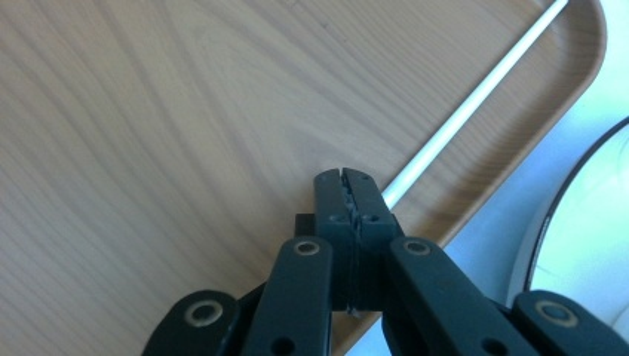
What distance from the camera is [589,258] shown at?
0.410ft

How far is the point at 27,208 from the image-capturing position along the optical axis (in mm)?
107

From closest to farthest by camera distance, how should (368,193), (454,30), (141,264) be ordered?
(368,193) < (141,264) < (454,30)

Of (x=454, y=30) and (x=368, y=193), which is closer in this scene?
(x=368, y=193)

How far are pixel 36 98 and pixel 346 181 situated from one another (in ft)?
0.363

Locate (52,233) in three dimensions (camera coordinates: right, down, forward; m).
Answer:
(-0.087, 0.019, 0.106)

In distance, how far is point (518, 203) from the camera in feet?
0.417

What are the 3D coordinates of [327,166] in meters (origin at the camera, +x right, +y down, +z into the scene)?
(0.005, -0.004, 0.117)

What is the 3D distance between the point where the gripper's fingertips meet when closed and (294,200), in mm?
16

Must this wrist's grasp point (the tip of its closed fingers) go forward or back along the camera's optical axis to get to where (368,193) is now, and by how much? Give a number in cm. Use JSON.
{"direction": "back", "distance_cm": 2.7}

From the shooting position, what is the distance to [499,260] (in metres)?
0.124

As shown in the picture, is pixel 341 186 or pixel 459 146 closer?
pixel 341 186

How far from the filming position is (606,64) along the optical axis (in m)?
0.138

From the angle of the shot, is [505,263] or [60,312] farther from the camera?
[505,263]

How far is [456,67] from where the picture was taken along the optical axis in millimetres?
127

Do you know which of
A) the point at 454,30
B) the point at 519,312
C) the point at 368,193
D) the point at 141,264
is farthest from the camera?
the point at 454,30

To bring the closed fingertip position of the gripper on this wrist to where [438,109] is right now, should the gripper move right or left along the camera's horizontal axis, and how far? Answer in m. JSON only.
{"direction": "right", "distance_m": 0.039}

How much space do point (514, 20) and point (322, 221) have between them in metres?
0.123

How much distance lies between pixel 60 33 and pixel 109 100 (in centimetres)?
3.0

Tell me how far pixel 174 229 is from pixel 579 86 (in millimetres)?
158

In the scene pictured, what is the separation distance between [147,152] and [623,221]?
185mm

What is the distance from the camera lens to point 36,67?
0.368ft

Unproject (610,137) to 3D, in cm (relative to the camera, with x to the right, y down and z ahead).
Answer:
(12.1, -1.6, 13.1)

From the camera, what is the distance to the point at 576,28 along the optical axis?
0.423 feet

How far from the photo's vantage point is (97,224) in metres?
0.108

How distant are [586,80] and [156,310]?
0.578ft

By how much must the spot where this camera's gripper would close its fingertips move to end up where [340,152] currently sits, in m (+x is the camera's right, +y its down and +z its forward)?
(0.001, -0.016, 0.006)
